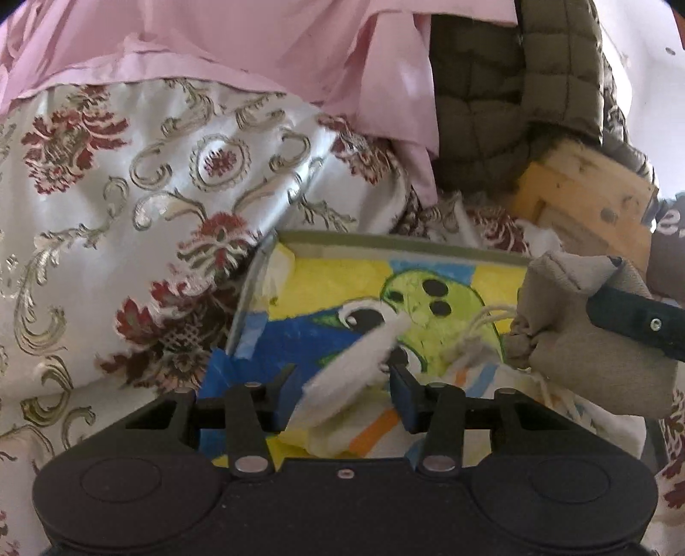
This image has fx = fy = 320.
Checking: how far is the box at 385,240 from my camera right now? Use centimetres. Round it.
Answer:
29
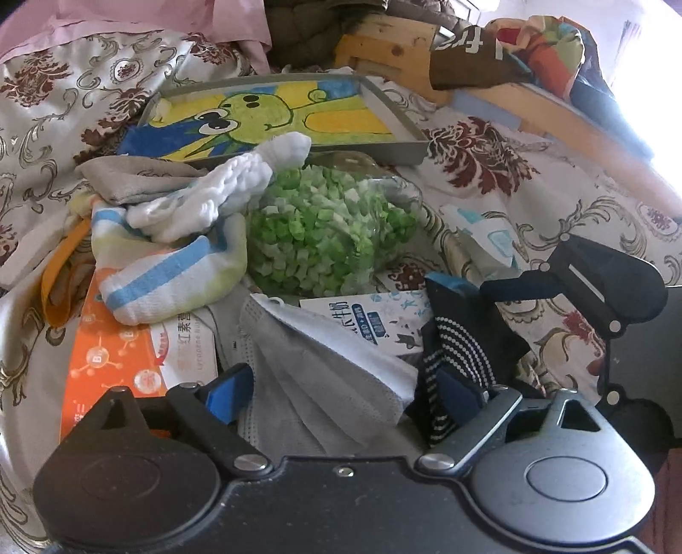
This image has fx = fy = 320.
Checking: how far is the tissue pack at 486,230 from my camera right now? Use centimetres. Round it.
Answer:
22
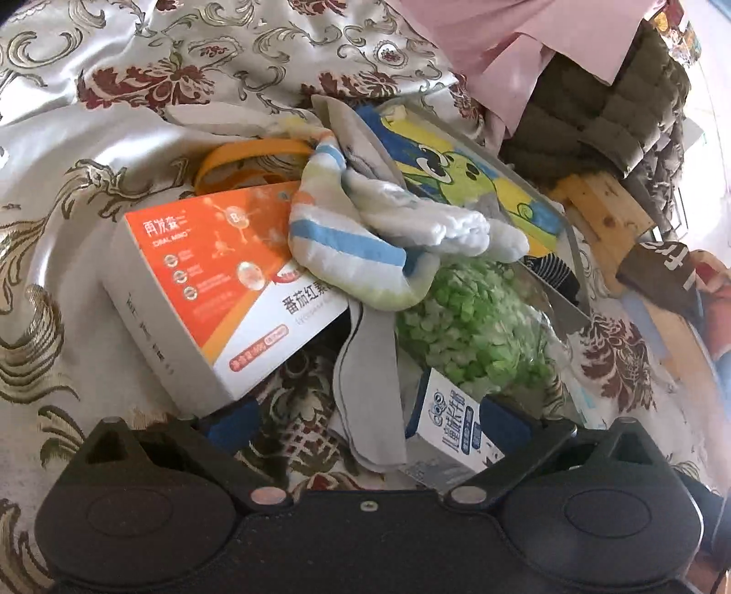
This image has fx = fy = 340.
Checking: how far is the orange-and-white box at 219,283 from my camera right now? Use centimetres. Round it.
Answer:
11
